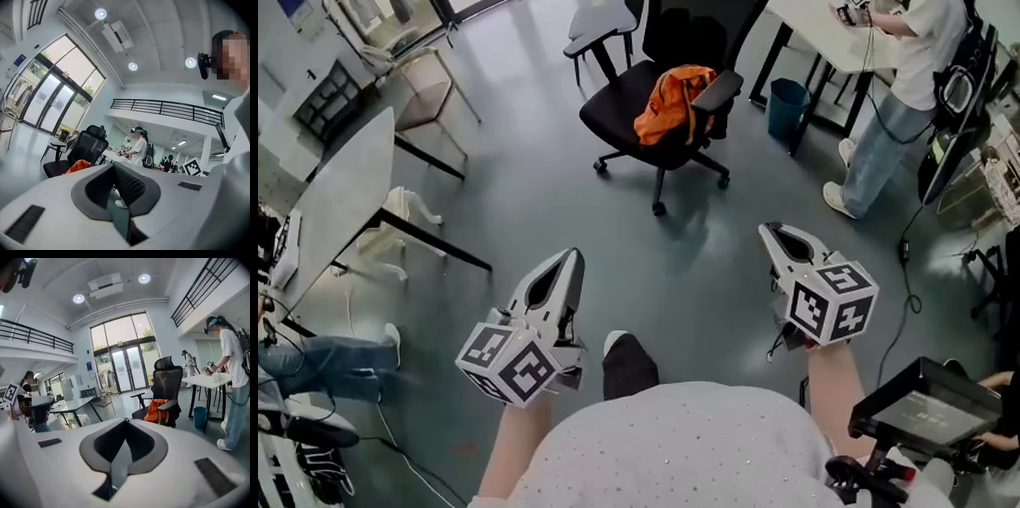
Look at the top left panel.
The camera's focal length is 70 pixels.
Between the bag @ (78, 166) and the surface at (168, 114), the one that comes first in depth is the bag @ (78, 166).
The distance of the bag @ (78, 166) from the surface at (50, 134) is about 10.5 ft.
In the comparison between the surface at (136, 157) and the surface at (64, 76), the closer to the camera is the surface at (136, 157).
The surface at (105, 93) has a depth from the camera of 13.7 ft.
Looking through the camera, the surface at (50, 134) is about 7.4 ft away.
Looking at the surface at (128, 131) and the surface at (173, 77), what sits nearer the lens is the surface at (173, 77).
